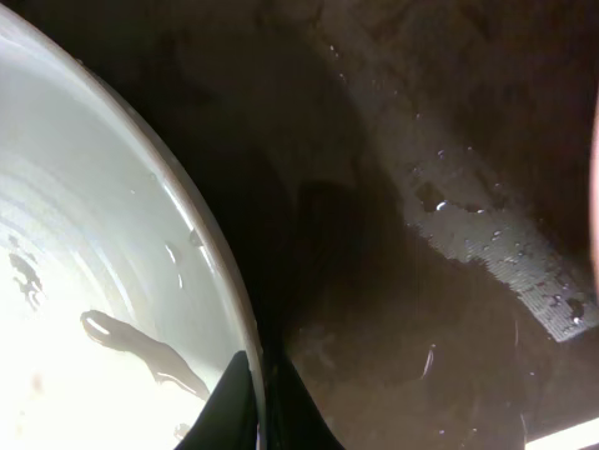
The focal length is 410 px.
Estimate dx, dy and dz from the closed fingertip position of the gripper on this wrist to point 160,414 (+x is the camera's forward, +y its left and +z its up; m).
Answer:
(0.021, 0.032, -0.021)

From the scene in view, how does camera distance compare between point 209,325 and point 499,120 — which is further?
point 209,325

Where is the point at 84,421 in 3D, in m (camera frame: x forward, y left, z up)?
(0.125, 0.070, -0.064)

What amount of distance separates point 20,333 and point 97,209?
58mm

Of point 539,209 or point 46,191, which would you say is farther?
point 46,191

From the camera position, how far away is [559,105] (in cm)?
7.3

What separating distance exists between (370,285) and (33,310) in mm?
101

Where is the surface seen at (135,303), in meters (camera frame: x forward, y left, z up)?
(0.106, 0.044, -0.021)

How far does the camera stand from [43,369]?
12.3 centimetres

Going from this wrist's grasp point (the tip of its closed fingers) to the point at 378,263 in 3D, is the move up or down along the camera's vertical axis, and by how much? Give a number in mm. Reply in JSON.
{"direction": "up", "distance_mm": 26}

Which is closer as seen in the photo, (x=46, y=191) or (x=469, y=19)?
(x=469, y=19)

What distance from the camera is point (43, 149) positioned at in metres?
0.10

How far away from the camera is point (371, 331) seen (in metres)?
0.09

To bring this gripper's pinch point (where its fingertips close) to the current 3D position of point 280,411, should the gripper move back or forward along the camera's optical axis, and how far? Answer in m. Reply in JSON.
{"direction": "back", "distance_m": 0.029}

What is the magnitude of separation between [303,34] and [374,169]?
29 millimetres

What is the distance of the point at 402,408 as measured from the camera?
97 mm

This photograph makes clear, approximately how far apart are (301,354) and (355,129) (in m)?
0.05

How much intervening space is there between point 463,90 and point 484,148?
0.037 feet

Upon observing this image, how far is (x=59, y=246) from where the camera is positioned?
0.348 ft

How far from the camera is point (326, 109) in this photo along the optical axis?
8.1cm

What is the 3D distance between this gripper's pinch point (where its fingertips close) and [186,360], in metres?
0.03

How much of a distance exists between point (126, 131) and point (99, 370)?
0.07 meters

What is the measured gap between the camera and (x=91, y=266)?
0.11 m

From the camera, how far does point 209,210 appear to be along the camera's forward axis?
0.303 ft

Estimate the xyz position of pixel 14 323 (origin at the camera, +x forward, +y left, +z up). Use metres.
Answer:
(0.120, 0.091, -0.031)
